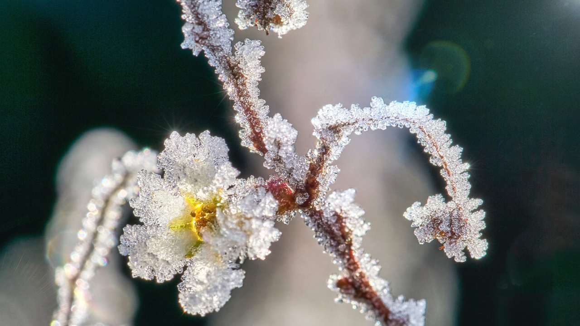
Give me the range from the camera to the frozen sepal at (154, 251).
=> Looks like 3.7 centimeters.
How far do you reckon the frost-covered branch tip at (441, 153) is from the frozen sepal at (154, 251)?
=> They're about 2.7 centimeters apart.
What's the range from the camera to the surface at (167, 232)?
=> Around 3.9 centimeters.
distance from the surface at (175, 261) to the surface at (167, 232)?
=> Roughly 0.3 centimeters.
